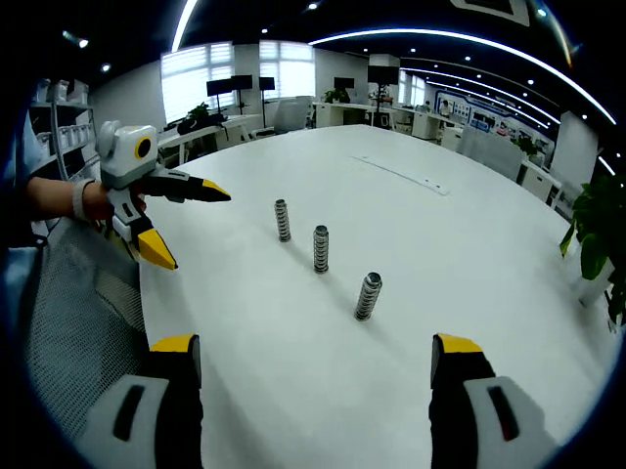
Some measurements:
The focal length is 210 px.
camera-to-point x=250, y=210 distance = 350 millimeters.
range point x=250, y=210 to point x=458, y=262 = 347 millimeters.
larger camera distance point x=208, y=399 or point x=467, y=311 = Point x=467, y=311.
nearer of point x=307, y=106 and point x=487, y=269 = Point x=487, y=269.
